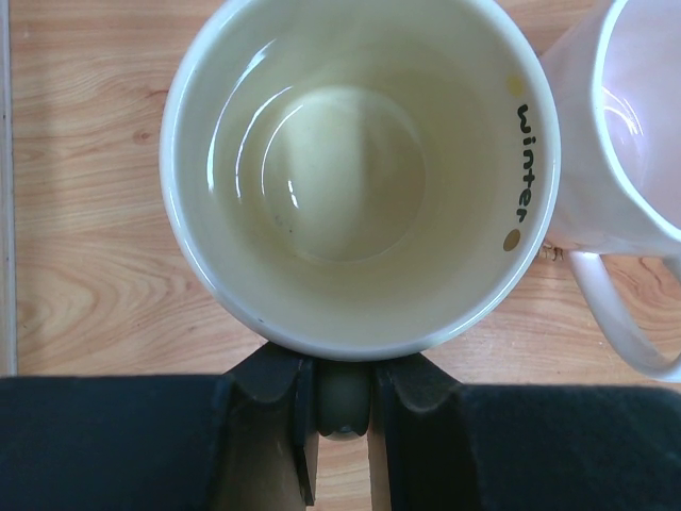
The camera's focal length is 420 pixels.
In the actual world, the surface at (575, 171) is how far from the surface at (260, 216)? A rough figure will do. 10cm
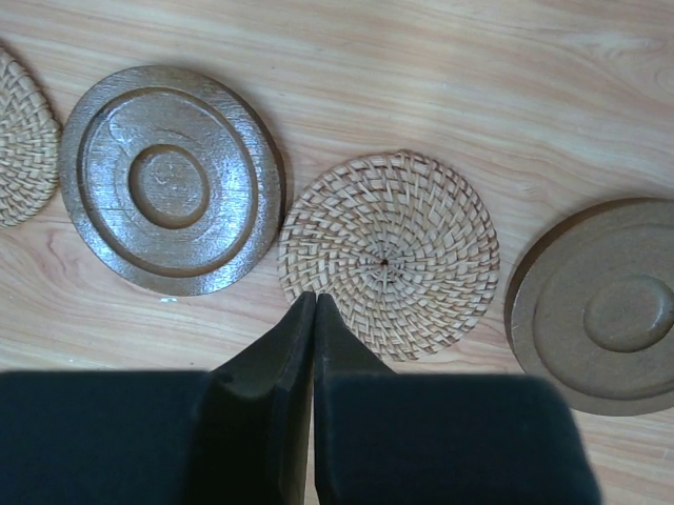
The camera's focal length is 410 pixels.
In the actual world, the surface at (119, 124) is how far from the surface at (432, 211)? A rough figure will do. 15cm
